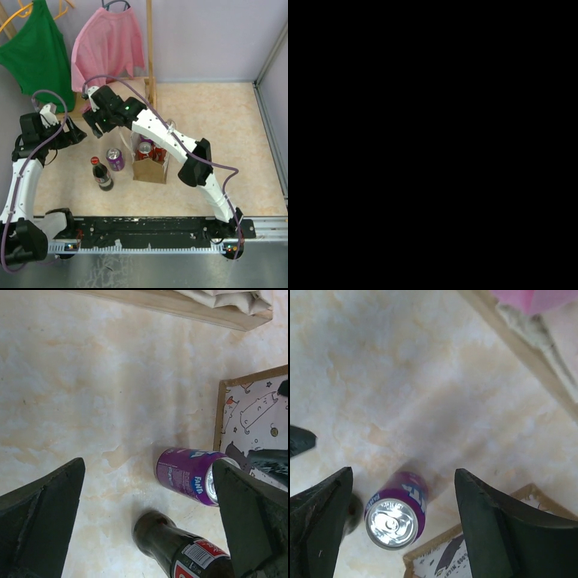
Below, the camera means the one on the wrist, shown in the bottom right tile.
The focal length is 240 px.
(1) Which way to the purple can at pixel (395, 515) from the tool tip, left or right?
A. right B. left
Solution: B
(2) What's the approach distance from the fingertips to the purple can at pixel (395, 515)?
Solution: 9 millimeters.
